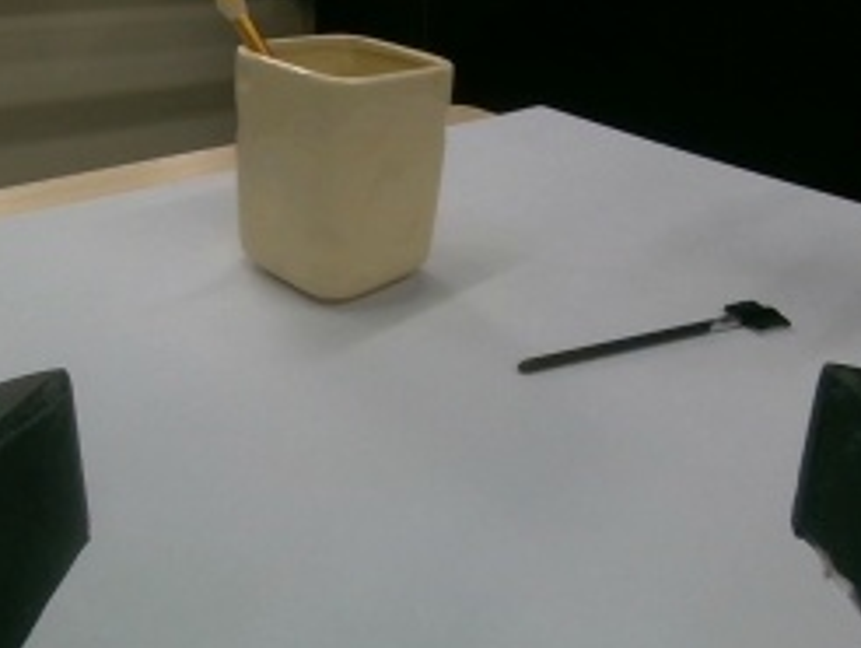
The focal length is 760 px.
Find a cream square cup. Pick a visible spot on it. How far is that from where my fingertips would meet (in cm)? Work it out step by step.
Where the fingertips would meet: pixel (430, 397), depth ≈ 11.4 cm
Cream square cup: pixel (344, 99), depth ≈ 31.8 cm
Forward = object depth − fingertip depth = 31.8 − 11.4 = 20.4 cm
Right of the fingertips ≈ -1.8 cm
Down from the fingertips ≈ -11.1 cm
Distance = √(forward² + right² + down²) = √(20.4² + (-1.8)² + (-11.1)²) = 23.3 cm
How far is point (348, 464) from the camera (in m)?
0.28
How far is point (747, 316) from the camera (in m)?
0.39
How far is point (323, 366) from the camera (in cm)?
33.2
